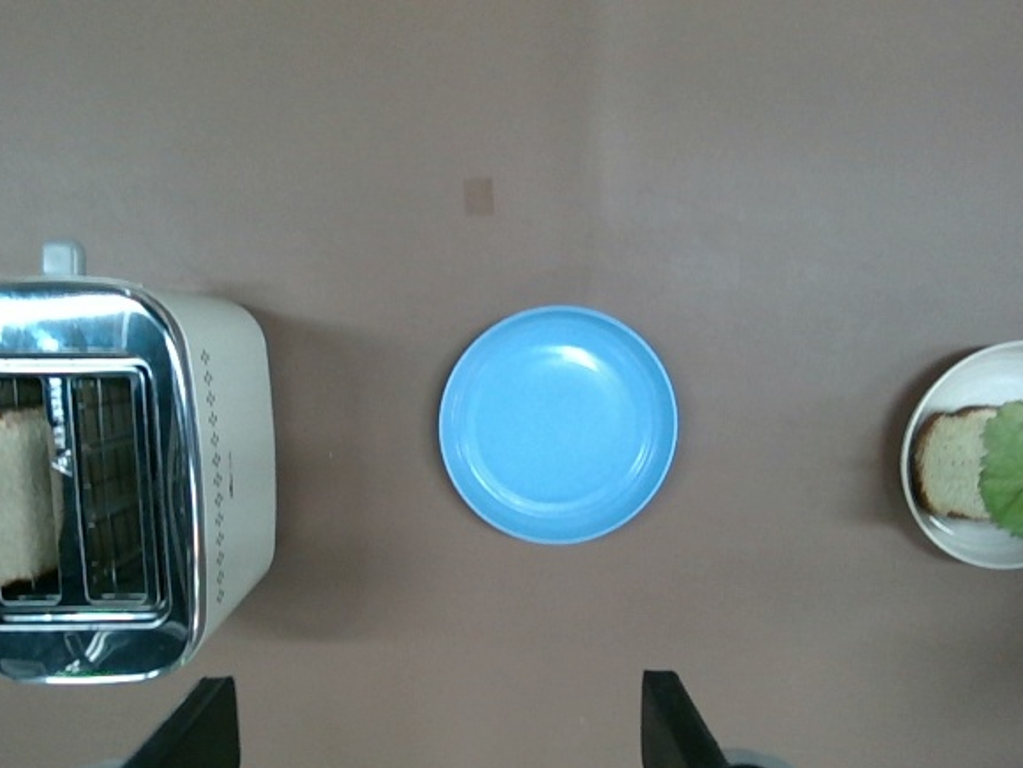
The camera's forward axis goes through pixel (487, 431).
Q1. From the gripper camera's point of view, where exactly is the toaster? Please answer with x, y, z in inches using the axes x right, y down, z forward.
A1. [-7.8, -1.1, 15.7]

